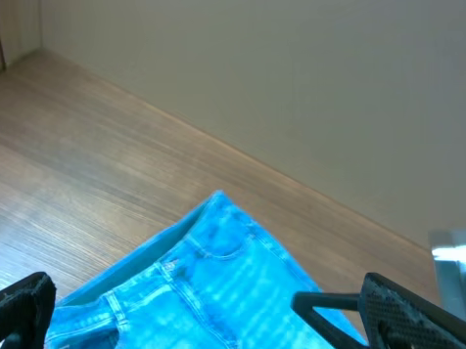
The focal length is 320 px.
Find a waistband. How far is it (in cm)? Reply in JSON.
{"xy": [213, 231], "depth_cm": 58.4}
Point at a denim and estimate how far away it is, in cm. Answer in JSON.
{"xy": [194, 294], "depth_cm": 50.7}
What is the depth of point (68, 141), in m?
0.603
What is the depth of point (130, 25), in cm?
60.3
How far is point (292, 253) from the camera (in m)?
0.613
